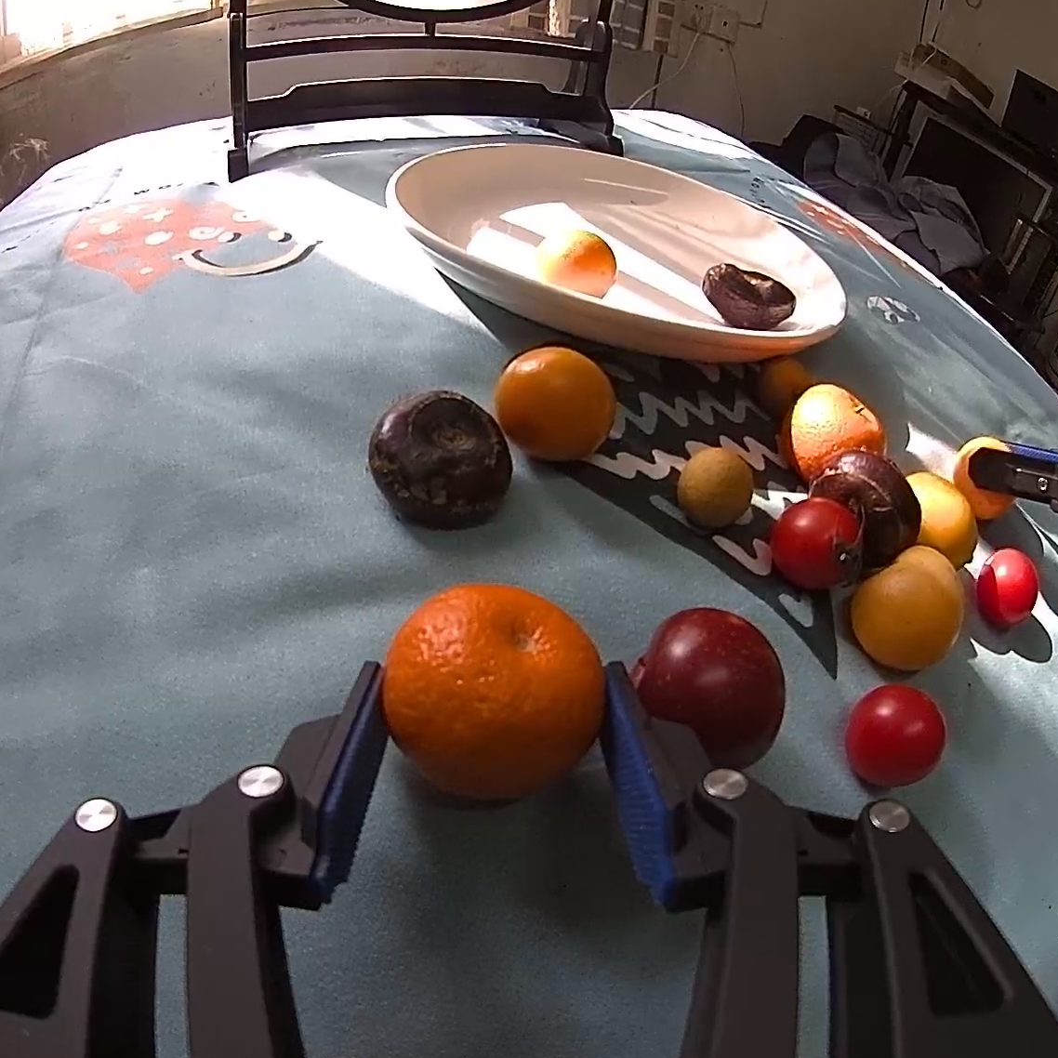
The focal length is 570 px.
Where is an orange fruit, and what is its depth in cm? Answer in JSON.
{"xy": [493, 683], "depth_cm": 9.8}
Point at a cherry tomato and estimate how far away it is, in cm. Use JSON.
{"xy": [813, 540], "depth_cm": 15.3}
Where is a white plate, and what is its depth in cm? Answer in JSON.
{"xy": [482, 204], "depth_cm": 31.0}
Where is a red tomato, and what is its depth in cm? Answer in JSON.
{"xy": [896, 725], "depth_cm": 11.5}
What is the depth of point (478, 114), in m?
0.446
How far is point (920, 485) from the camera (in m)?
0.166
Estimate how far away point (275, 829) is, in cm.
7.0
